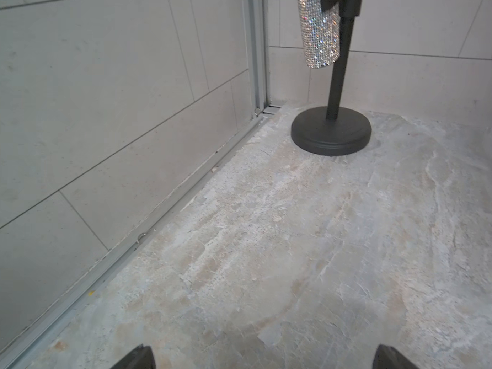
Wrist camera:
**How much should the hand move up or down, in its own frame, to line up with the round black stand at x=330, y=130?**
4 cm up

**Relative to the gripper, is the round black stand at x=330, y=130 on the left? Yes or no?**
no

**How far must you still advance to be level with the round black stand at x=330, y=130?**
~28 cm

